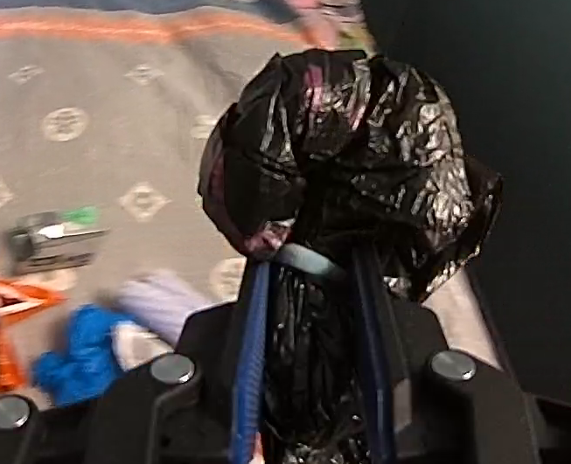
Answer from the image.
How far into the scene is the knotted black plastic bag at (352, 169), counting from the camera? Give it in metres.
0.116m.

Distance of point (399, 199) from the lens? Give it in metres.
0.114m.

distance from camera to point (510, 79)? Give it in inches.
40.6in.

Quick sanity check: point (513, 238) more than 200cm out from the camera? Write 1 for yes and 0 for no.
0

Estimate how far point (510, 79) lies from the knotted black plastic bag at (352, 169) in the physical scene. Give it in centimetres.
106.7cm.

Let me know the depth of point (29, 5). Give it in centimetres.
68.0cm.

